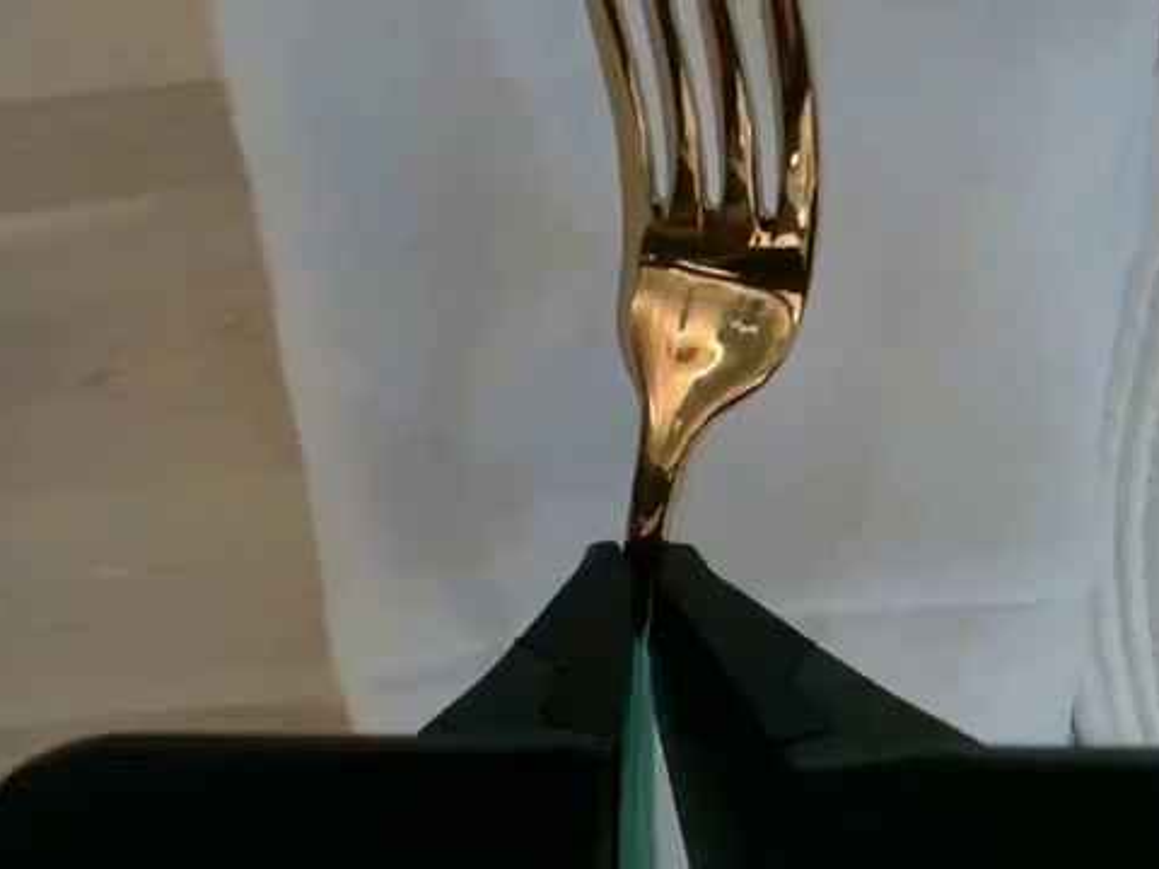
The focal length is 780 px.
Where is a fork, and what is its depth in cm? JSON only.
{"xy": [718, 264], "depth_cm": 10.0}
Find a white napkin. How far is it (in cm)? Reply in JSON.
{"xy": [897, 505], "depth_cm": 12.5}
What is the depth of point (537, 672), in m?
0.065
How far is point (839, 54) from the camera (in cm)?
10.7
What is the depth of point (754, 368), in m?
0.102
